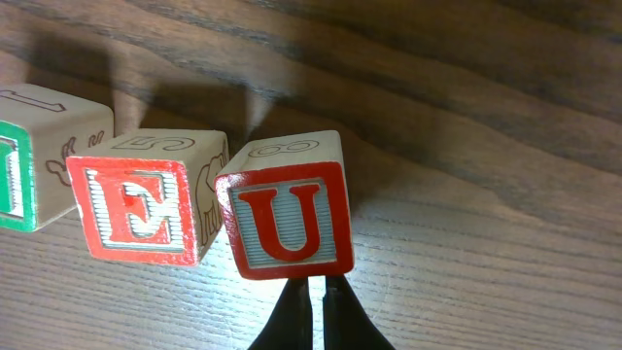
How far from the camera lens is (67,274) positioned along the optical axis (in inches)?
4.92

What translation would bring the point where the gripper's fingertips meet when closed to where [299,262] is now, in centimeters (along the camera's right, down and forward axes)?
(-0.2, -1.3, -1.8)

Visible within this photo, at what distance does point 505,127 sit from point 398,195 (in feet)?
0.12

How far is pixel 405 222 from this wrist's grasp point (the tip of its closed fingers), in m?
0.04

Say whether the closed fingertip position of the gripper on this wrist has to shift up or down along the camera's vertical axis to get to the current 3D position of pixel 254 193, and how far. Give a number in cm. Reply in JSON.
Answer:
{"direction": "up", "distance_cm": 3.0}

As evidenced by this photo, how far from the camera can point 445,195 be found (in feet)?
0.33

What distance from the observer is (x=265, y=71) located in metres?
0.09

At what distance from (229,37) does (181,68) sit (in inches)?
0.70

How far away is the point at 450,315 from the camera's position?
11.8cm

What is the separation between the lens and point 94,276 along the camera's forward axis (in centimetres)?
12.5

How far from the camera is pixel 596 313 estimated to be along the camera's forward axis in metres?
0.11

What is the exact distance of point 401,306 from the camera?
118mm

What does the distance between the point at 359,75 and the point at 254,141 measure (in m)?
0.04

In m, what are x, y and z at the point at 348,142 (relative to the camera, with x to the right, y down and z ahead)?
(0.013, -0.010, 0.098)

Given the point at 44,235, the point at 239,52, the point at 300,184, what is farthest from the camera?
the point at 44,235

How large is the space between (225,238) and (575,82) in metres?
0.12

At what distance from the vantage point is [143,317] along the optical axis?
13.0cm

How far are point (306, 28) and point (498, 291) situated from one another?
11.1 cm

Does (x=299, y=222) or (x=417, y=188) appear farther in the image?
(x=417, y=188)

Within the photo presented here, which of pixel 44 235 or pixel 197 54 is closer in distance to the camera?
pixel 197 54

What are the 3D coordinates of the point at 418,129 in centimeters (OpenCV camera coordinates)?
(3.3, -1.3, 9.5)

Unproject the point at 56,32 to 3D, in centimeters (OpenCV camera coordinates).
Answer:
(-7.5, -4.2, 9.3)

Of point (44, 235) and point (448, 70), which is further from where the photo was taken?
point (44, 235)

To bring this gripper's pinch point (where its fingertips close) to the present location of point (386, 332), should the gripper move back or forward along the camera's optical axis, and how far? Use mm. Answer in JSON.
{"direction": "forward", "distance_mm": 28}

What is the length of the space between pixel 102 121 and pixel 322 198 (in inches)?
2.86

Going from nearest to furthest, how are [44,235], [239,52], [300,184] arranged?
[300,184]
[239,52]
[44,235]

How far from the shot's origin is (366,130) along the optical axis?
0.316 feet
